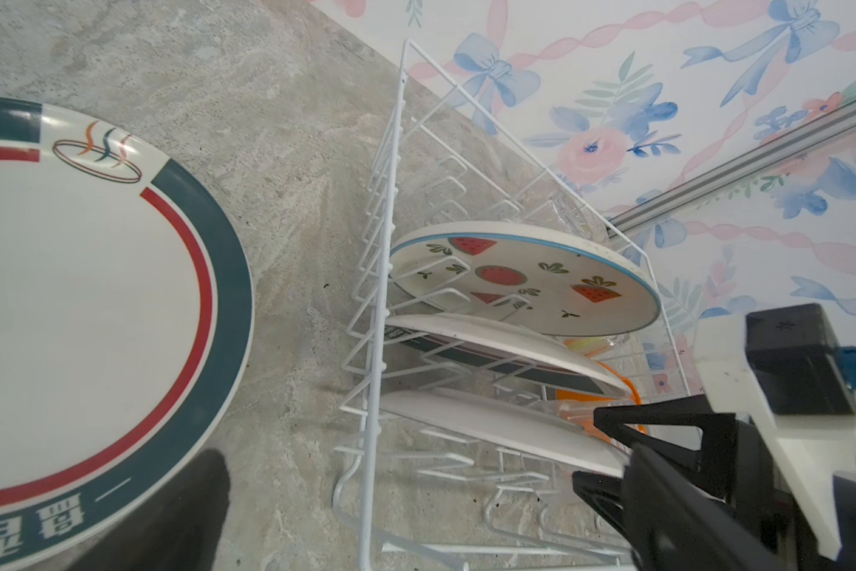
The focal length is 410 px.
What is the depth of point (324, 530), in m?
0.26
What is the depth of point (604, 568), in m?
0.25
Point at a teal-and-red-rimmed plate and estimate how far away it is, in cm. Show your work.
Location: (23, 316)
Edges: (53, 105), (53, 553)
Size in pixels = 553 - 105 = 448 px
True size ≈ 19.8 cm
Depth = focal length × true size / size in pixels = 410 × 19.8 / 448 = 18.1 cm
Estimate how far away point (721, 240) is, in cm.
77.9
